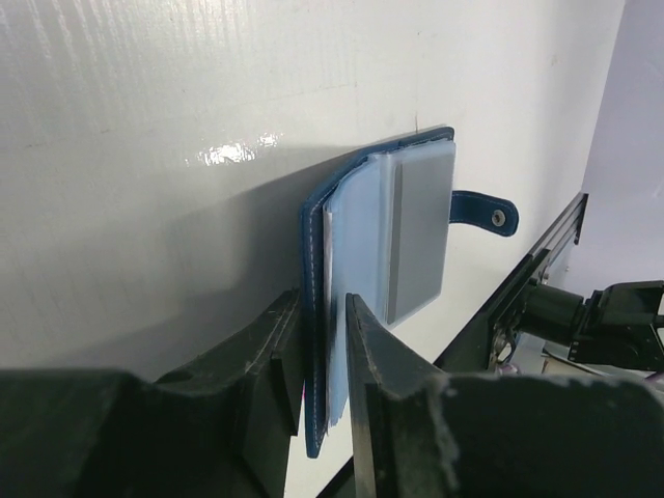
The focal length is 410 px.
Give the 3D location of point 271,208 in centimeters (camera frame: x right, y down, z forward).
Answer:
(-2.2, -1.6, 14.7)

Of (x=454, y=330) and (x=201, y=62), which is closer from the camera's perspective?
(x=201, y=62)

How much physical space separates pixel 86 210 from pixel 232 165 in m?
0.04

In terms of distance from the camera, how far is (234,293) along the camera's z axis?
145 millimetres

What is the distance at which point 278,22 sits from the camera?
127 mm

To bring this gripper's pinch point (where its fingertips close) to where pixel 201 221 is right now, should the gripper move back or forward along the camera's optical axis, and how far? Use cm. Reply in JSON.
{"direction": "back", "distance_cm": 2.4}

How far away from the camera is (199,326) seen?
136mm

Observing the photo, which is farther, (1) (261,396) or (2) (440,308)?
(2) (440,308)

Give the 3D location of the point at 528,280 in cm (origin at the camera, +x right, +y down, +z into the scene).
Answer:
(22.9, 3.2, 47.3)

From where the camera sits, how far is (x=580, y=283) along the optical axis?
753 mm

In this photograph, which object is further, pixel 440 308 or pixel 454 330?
pixel 454 330

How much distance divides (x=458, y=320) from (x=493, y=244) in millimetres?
77

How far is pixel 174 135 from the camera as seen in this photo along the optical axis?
11.2 centimetres

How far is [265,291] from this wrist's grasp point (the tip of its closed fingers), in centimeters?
2.2

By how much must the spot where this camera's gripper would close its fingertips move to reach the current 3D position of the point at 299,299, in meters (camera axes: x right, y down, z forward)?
(-0.007, 0.000, -0.009)

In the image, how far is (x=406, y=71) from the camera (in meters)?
0.19

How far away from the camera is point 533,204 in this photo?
1.417 ft

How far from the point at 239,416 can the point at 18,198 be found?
0.07 m

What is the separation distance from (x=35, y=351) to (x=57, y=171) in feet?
0.15

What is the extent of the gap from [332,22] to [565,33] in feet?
1.04

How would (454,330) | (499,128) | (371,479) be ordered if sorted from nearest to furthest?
(371,479), (499,128), (454,330)

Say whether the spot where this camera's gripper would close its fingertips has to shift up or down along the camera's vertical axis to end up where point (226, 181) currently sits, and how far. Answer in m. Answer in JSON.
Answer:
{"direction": "up", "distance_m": 0.039}

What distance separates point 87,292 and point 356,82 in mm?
122

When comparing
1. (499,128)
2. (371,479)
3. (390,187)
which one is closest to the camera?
(371,479)

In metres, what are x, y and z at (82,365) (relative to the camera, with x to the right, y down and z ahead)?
(-0.068, 0.031, 0.110)

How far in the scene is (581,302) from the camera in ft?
1.48

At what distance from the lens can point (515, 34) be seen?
270 mm
